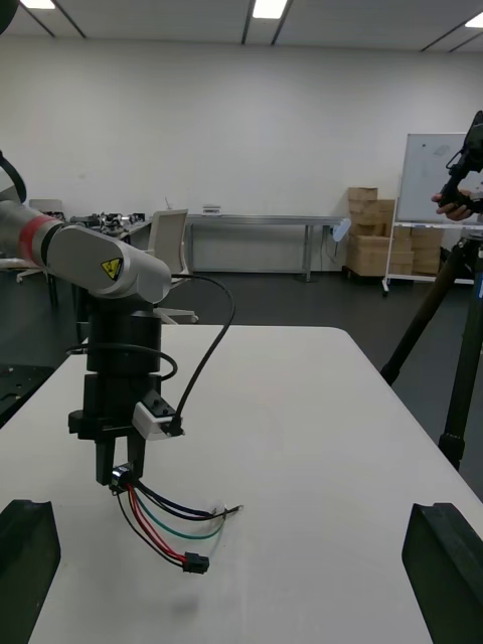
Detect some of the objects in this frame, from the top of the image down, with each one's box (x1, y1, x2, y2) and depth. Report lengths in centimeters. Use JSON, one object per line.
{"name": "whiteboard", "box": [395, 134, 483, 223], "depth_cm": 416.7}
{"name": "cardboard box", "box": [348, 187, 378, 201], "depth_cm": 490.1}
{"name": "cardboard box", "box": [378, 199, 395, 217], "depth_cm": 489.9}
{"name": "office chair", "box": [147, 210, 198, 324], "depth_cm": 300.2}
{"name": "cardboard box", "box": [350, 212, 382, 226], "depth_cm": 498.8}
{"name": "grey metal table", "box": [186, 214, 343, 282], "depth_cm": 492.7}
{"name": "cardboard box", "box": [349, 222, 384, 236], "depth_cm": 504.6}
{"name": "cardboard box", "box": [393, 226, 412, 239], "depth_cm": 468.4}
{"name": "cardboard box", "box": [412, 228, 444, 250], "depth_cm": 473.5}
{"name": "black tripod", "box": [381, 235, 483, 470], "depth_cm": 96.6}
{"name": "cardboard box", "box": [391, 236, 413, 254], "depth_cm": 470.6}
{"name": "cardboard box", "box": [345, 244, 387, 277], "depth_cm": 483.3}
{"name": "cardboard box", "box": [415, 248, 441, 264], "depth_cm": 478.8}
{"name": "cardboard box", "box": [390, 252, 415, 266], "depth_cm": 474.7}
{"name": "cardboard box", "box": [412, 262, 440, 276], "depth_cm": 482.2}
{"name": "cardboard box", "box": [389, 263, 414, 275], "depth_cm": 478.8}

